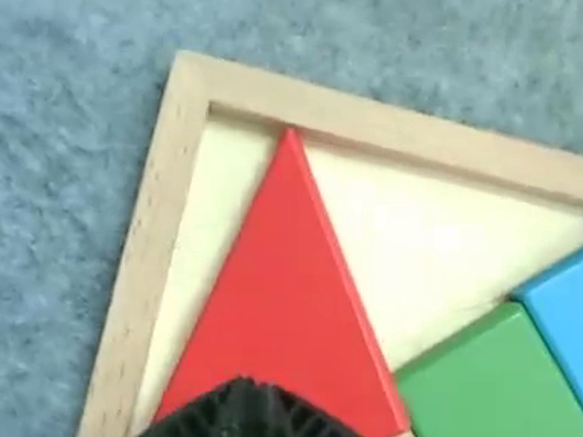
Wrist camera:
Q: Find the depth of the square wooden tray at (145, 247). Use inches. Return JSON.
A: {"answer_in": 5.9}
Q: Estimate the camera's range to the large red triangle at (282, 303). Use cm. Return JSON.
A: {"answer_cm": 15.0}
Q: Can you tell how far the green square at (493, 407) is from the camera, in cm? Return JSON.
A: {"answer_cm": 15.2}
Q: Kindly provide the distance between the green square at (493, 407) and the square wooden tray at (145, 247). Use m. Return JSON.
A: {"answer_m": 0.086}
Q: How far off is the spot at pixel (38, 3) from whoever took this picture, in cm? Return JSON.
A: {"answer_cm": 16.6}
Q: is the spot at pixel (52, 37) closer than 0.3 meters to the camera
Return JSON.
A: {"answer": true}
